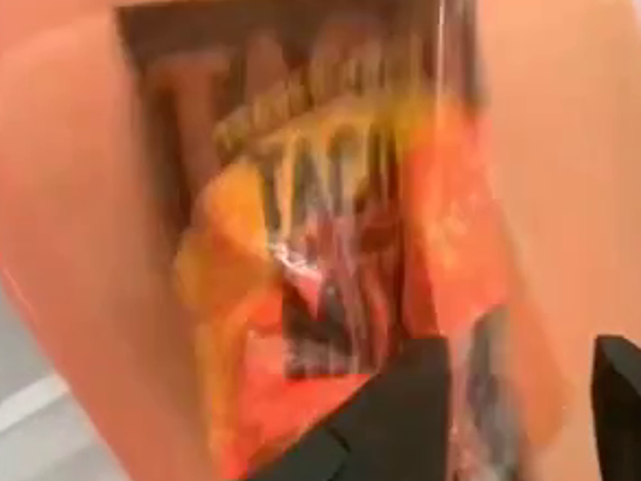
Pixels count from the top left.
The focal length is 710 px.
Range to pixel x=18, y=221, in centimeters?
Approx. 15.9 cm.
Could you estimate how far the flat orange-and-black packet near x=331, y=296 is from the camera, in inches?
Approx. 4.8 in.
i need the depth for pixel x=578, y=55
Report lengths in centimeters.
Approx. 21.1 cm.
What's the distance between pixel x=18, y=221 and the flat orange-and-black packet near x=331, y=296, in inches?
Approx. 2.9 in.
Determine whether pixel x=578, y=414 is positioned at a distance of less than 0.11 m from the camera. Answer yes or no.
No.
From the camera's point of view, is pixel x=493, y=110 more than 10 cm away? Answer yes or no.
Yes.
